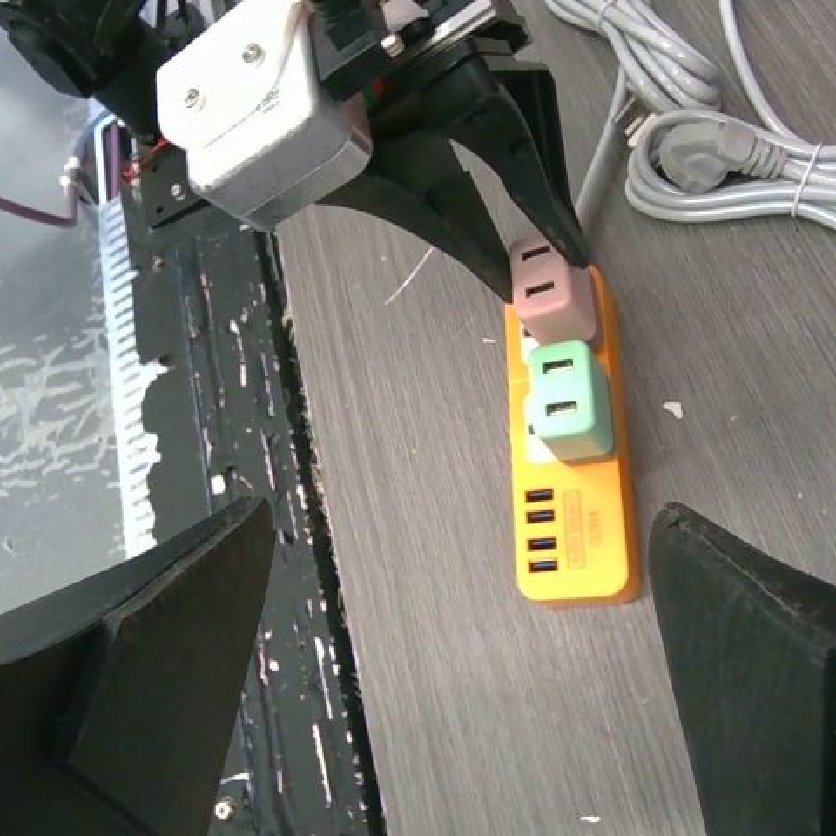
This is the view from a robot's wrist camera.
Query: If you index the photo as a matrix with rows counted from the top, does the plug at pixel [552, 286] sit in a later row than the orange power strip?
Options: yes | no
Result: no
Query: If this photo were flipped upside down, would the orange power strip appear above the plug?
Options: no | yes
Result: yes
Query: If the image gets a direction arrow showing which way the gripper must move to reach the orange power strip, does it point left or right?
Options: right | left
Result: right
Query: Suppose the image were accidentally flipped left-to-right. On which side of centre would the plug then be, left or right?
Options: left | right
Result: left
